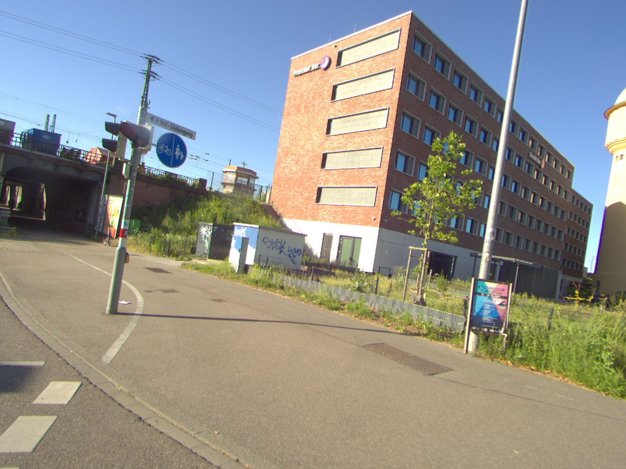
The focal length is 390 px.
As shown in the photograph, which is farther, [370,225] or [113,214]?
[370,225]

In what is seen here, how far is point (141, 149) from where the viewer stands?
622 centimetres

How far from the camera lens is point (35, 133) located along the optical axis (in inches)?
1145

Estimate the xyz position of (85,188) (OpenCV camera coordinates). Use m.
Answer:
(-19.82, -3.83, 33.96)

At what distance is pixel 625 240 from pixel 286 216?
57.3 m

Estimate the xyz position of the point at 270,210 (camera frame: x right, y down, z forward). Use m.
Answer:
(-4.28, -2.32, 39.38)

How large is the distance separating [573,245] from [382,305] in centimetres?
8606

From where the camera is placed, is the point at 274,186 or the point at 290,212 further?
the point at 274,186

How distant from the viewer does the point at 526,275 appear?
34659mm

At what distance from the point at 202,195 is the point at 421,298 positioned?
97.0ft

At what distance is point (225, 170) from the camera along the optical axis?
7448cm

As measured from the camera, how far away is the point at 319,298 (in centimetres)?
1022

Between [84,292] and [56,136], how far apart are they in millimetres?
27903

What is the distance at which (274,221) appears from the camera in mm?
37687

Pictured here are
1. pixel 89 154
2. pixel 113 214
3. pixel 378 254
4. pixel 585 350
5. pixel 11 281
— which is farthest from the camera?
pixel 89 154

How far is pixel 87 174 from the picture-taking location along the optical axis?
101 feet

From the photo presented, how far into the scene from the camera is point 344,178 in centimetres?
3275

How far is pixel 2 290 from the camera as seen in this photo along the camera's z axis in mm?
7518

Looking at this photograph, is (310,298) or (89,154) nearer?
(310,298)

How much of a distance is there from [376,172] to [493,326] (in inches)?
969

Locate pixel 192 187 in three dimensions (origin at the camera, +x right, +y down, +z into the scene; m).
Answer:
(-11.21, -4.23, 36.08)

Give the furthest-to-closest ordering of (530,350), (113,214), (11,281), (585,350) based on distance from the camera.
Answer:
(113,214), (11,281), (530,350), (585,350)

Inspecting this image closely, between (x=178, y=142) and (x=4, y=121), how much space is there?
29.3 m
